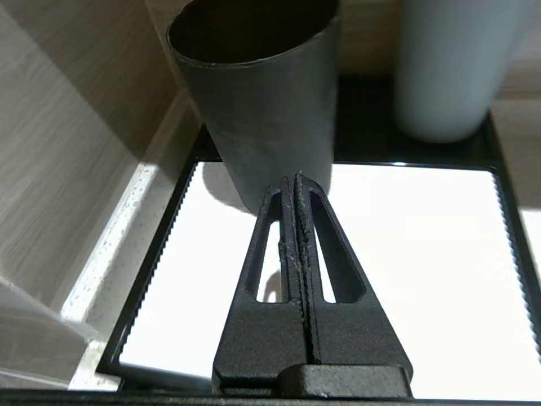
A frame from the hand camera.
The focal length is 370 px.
- Tell me: the dark cup @ (262,96) or the point at (142,318), which is nearer the camera? Use a full sentence.
- Between the dark cup @ (262,96) and the point at (142,318), the lens is nearest to the dark cup @ (262,96).
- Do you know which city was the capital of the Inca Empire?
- Cusco, in present-day Peru, was the capital of the Inca Empire.
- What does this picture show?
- It shows my black gripper in front of a dark cylindrical container on a black-rimmed tray with a bright white surface, with a paler cylinder behind.
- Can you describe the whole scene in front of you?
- My closed black gripper fingers point towards a dark, open-topped cylindrical container standing on a tray with a bright white surface and a black rim. A paler, blurry cylindrical object stands behind it to the right. There are wood-grain surfaces around the tray, with a pale speckled ledge on the left.
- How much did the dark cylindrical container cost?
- I can't tell its price from a photo.
- The point at (435,155) is how far from the camera? No need to be exact. Use a full sentence.
- The point at (435,155) has a depth from the camera of 9 inches.
